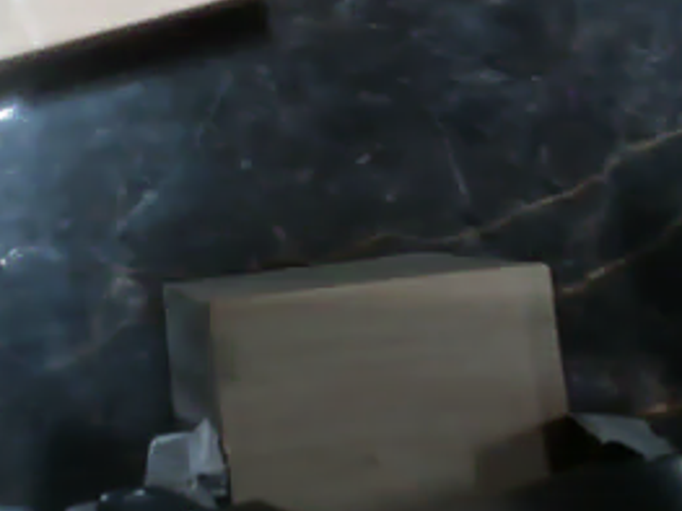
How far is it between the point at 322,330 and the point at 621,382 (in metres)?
0.143

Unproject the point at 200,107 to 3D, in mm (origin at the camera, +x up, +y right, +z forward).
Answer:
(35, -33, 277)

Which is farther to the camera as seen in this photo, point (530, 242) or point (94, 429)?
point (530, 242)

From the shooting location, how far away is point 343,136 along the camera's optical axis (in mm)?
286

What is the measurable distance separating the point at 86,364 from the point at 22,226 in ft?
0.119

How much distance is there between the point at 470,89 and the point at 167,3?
100 mm

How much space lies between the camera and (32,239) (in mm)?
270

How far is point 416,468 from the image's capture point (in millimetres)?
192

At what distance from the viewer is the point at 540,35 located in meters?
0.295

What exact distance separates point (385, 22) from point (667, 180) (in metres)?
0.083

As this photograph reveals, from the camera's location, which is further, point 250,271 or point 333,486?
point 250,271

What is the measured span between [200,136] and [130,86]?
2.0 centimetres

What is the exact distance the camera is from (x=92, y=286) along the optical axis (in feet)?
0.902

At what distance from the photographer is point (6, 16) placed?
0.209 m

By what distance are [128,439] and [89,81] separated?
0.283 ft

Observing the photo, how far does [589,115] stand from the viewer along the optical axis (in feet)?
0.988

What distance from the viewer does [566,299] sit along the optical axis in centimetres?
30.5

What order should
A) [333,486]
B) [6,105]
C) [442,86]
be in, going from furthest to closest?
1. [442,86]
2. [6,105]
3. [333,486]

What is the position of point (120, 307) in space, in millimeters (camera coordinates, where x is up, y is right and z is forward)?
(-13, -52, 277)

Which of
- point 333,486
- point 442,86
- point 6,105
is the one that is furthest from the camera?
point 442,86

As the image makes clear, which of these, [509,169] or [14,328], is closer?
[14,328]

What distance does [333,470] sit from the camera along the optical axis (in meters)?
0.189

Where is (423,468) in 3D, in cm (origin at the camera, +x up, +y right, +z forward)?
(-3.4, 1.3, 19.2)
